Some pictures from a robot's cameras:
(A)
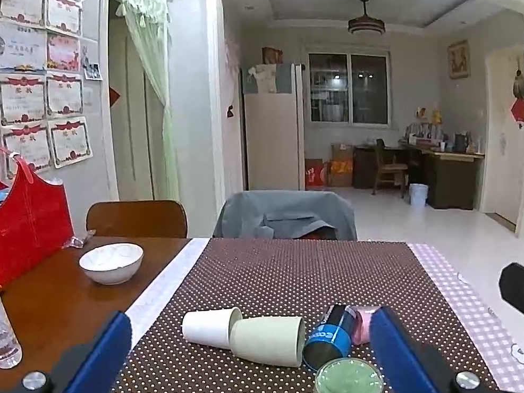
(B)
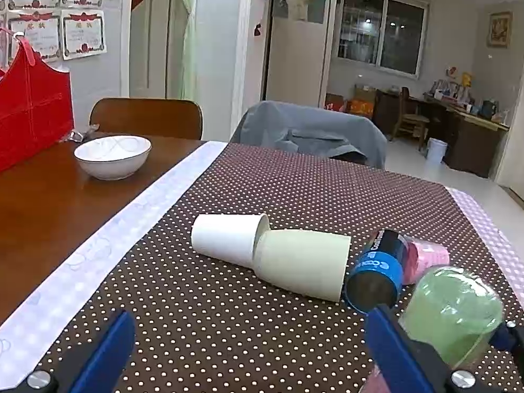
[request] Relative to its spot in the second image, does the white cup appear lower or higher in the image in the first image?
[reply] lower
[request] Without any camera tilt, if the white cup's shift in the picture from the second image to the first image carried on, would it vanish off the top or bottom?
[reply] bottom
